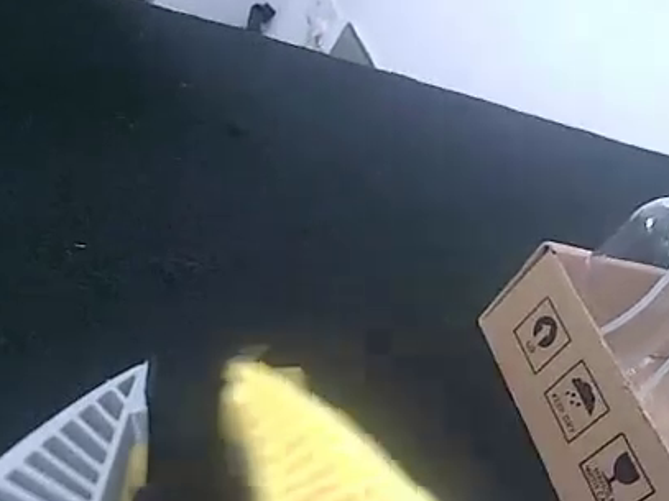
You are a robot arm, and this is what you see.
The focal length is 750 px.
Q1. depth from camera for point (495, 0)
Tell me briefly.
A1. 112.5 cm.

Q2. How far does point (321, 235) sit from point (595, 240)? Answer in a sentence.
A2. It's about 19.5 cm.

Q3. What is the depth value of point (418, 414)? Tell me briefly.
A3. 28.6 cm, roughly.

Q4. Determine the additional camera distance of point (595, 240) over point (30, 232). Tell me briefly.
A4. Just about 20.0 cm.

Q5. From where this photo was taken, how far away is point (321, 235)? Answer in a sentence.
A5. I'd estimate 33.8 cm.

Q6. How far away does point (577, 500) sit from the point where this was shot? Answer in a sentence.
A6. Point (577, 500) sits about 28.1 cm away.

